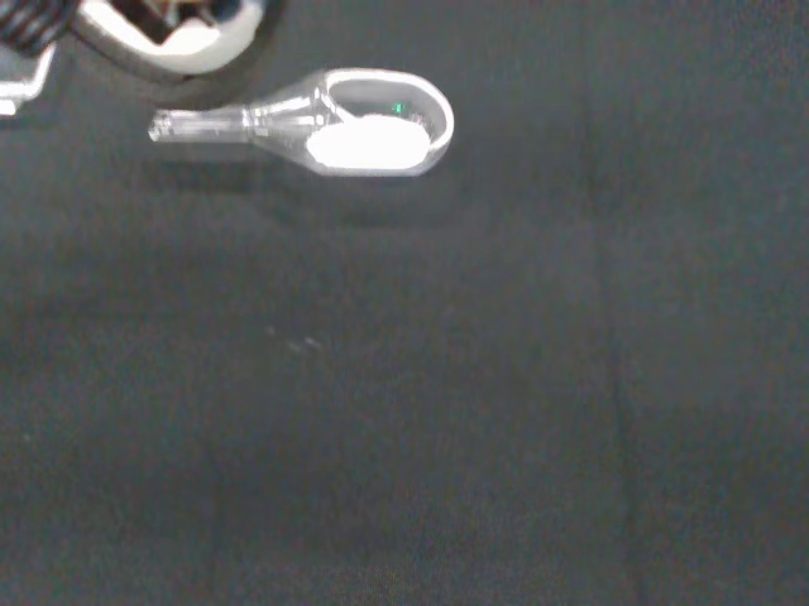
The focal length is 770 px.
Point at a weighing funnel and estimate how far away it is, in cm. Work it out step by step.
Position in the image: (343, 126)
Edge pixels: (151, 122), (453, 122)
Size in pixels = 453 - 151 = 302 px
True size ~ 11.4 cm
Depth = focal length * true size / size in pixels = 770 * 11.4 / 302 = 29.1 cm
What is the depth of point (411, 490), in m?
0.230
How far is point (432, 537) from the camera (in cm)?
22.3
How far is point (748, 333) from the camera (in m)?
0.256
